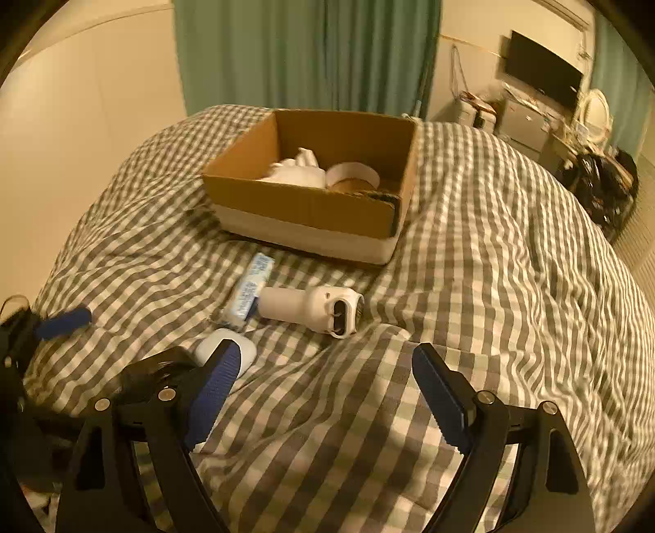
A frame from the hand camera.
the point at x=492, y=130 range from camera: 128 cm
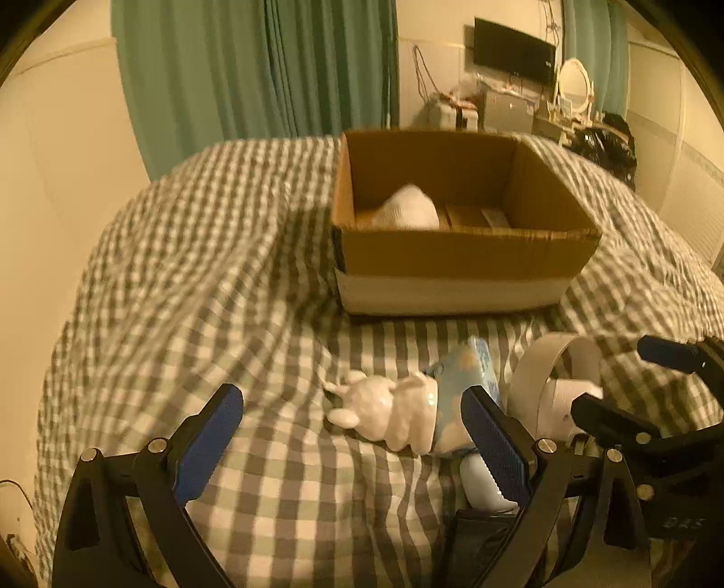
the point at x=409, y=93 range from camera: 162 cm
